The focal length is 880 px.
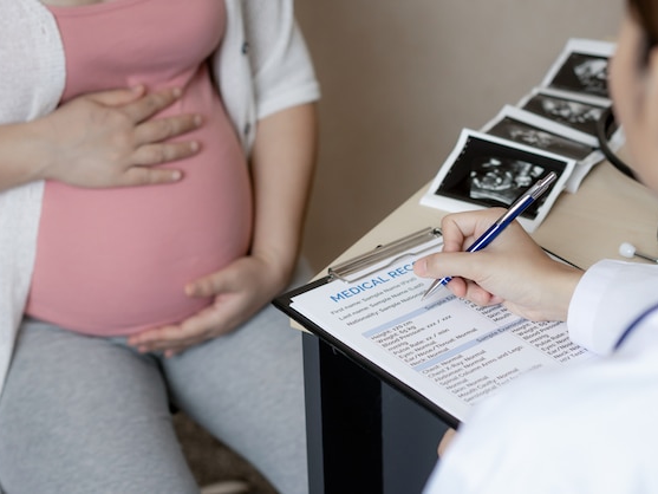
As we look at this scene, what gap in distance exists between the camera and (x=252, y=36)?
3.78 ft

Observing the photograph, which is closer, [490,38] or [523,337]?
[523,337]

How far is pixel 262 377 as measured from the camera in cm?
105

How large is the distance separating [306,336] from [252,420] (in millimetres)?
251

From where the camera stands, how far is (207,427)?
42.6 inches

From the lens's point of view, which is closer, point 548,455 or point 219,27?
point 548,455

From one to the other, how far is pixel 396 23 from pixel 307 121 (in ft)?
1.67

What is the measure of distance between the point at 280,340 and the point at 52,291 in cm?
28

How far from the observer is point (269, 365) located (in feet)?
3.46

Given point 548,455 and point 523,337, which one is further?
point 523,337

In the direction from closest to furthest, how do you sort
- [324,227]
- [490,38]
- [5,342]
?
[5,342], [490,38], [324,227]

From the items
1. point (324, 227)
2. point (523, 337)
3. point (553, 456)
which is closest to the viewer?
point (553, 456)

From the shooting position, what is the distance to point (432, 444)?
1059mm

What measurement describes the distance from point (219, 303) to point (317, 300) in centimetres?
30

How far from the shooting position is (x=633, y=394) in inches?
19.0

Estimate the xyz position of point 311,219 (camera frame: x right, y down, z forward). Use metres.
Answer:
(-0.04, -0.06, 1.92)

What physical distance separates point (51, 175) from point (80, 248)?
9 cm

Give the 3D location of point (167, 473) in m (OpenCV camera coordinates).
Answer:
(-0.17, 0.24, 0.91)

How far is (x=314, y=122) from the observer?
1216 millimetres

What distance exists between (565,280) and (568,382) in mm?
267

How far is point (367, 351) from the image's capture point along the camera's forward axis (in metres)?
0.72

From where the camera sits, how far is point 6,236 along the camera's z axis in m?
0.97

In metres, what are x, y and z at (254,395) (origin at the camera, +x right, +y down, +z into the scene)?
(-0.09, 0.18, 1.04)
